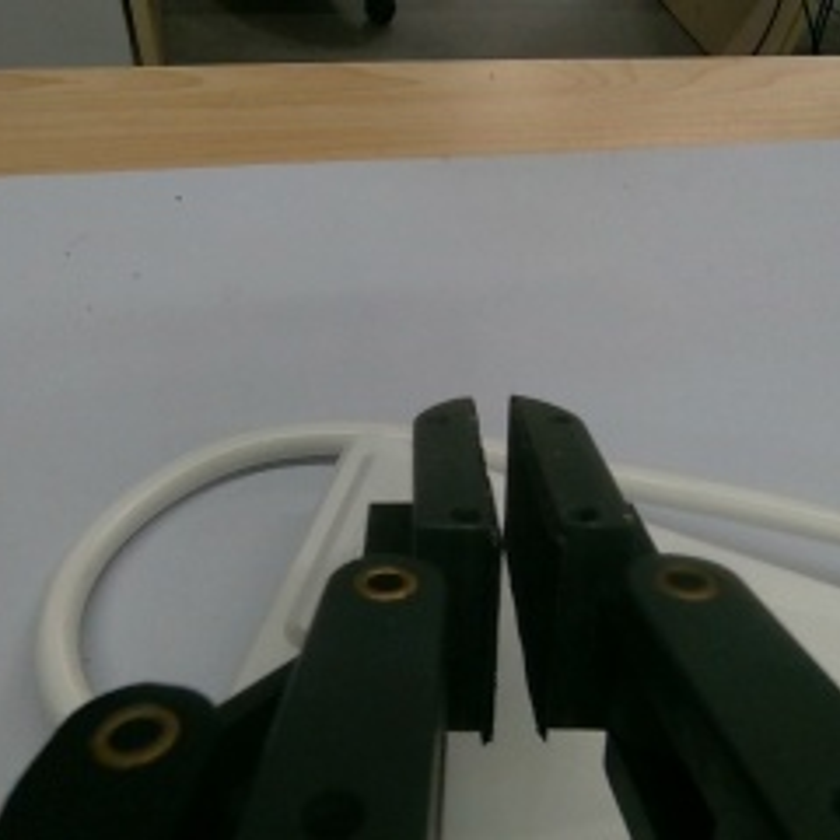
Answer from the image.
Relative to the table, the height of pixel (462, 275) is 0 inches.
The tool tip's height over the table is 2 inches.
